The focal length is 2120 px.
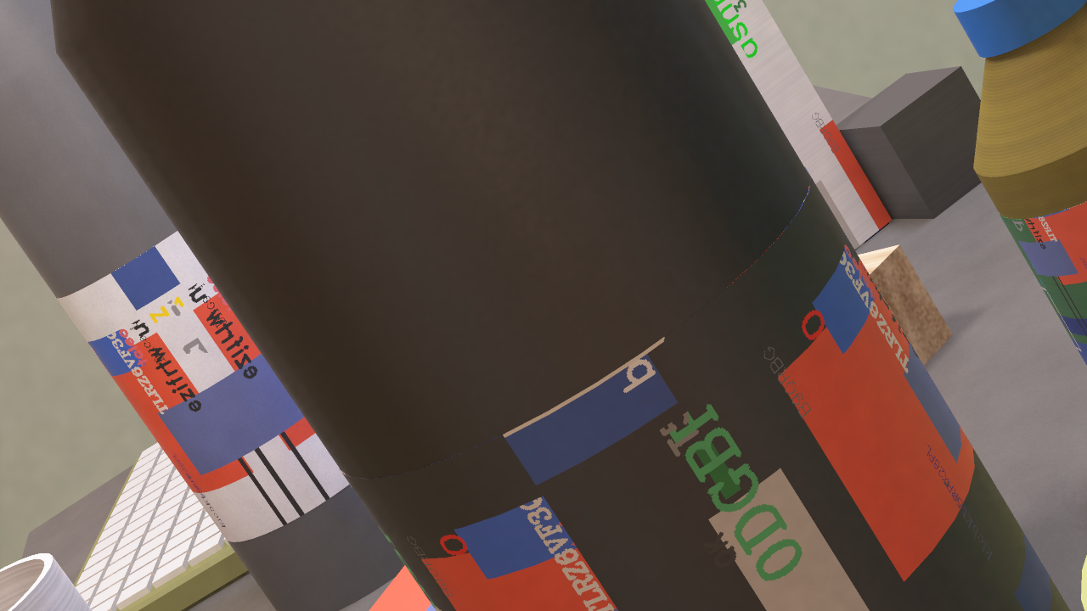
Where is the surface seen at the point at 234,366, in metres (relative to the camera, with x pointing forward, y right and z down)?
(0.781, -0.114, 0.022)

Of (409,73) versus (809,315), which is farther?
(809,315)

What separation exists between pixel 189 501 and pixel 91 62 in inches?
29.57

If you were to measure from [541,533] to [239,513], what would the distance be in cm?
51.3

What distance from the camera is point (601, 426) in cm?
29.7

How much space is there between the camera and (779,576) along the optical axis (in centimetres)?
30.4

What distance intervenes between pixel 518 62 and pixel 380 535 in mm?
531

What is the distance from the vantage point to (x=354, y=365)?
30.3cm

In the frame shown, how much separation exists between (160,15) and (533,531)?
9.0cm

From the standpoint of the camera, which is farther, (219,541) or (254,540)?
(219,541)

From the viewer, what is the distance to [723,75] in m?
0.312

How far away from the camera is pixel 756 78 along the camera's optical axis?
82.2 cm

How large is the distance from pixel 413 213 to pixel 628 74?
36mm

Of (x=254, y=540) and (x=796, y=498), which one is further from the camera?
(x=254, y=540)

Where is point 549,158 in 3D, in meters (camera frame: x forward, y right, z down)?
(0.290, 0.001, -0.020)

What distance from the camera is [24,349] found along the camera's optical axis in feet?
11.452

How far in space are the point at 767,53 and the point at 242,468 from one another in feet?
0.845

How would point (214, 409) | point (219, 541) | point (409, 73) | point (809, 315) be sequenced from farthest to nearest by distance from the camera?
point (219, 541)
point (214, 409)
point (809, 315)
point (409, 73)

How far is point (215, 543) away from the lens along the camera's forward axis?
3.056ft

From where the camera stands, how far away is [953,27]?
3447 mm

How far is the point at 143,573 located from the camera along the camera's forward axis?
95.7 cm

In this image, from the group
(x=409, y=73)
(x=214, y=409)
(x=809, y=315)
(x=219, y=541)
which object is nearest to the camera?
(x=409, y=73)

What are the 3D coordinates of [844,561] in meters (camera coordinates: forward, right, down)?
(0.307, 0.044, 0.037)
